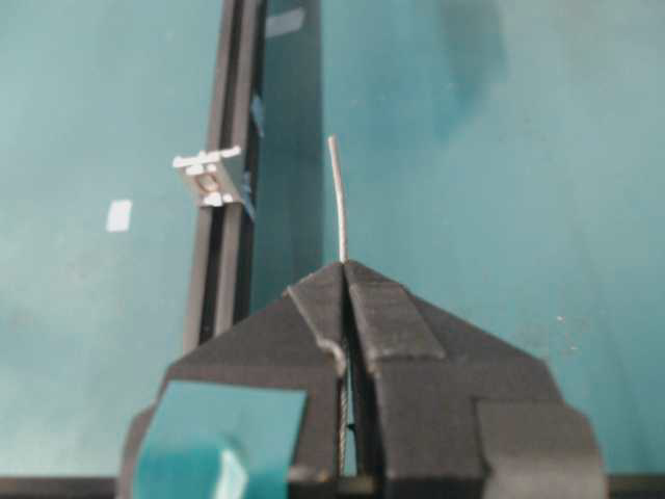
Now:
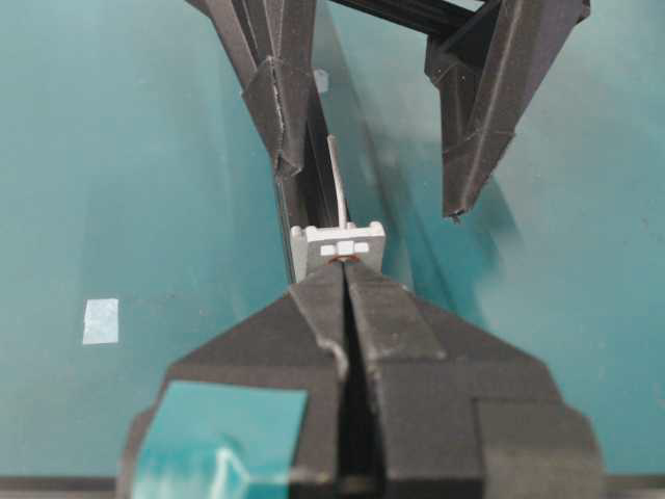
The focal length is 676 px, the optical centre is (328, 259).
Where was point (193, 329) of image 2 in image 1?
[172, 219]
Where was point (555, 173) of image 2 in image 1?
[467, 84]
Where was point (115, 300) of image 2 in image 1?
[129, 203]
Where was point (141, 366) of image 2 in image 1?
[138, 243]
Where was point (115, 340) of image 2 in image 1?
[126, 227]
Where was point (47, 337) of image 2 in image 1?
[89, 226]
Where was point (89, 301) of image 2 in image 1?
[112, 204]
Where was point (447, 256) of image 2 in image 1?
[354, 160]
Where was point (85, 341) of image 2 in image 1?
[109, 228]
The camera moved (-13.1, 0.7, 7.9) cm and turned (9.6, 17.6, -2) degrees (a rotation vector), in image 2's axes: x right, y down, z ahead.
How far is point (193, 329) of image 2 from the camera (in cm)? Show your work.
In image 1: (172, 219)
Lens distortion: small
Corrected for the turn = (172, 219) rotated by (-9.6, -17.6, 2) degrees = (-74, 326)
Disparity in x = -74 - 193 = -267 px
Pixels from centre = -74 - 328 = -402 px
Depth = (focal length × move right - pixels from centre × move ahead) / disparity = (676 × (-13.1) - (-402) × 7.9) / (-267) = (-8855.6 - (-3175.8)) / (-267) = -5679.8 / (-267) = 21.3 cm
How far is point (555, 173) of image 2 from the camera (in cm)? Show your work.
In image 1: (467, 84)
Lens distortion: small
Corrected for the turn = (467, 84) rotated by (-9.6, -17.6, 2) degrees = (260, 205)
Disparity in x = 260 - 555 = -295 px
Pixels from centre = 260 - 328 = -68 px
Depth = (focal length × move right - pixels from centre × move ahead) / disparity = (676 × (-13.1) - (-68) × 7.9) / (-295) = (-8855.6 - (-537.2)) / (-295) = -8318.4 / (-295) = 28.2 cm
